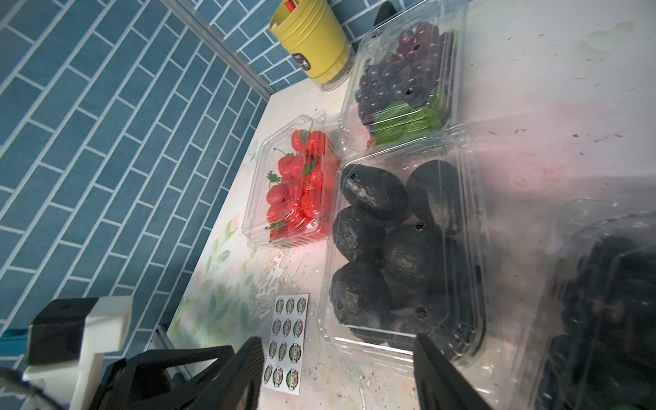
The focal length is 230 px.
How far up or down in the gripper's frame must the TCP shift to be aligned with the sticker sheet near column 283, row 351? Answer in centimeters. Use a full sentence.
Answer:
The TCP, moving up or down in the gripper's frame to center on the sticker sheet near column 283, row 351, needs to go 23.5 cm down.
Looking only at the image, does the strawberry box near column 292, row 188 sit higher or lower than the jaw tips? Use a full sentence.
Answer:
In the image, the strawberry box near column 292, row 188 appears higher than the jaw tips.
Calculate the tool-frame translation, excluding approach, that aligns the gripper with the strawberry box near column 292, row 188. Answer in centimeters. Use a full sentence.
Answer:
To center the strawberry box near column 292, row 188 on the tool axis, the gripper moves 6.2 cm left and 4.2 cm down.
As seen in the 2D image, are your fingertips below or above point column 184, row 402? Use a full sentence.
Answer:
In the 2D image, the fingertips are above point column 184, row 402.
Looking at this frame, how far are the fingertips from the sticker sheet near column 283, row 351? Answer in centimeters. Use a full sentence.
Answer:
Measured at the fingertips, my distance to the sticker sheet near column 283, row 351 is 29.1 cm.
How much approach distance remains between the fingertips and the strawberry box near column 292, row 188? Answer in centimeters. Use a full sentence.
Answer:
The approach-axis offset between the TCP and the strawberry box near column 292, row 188 is 27.2 cm.
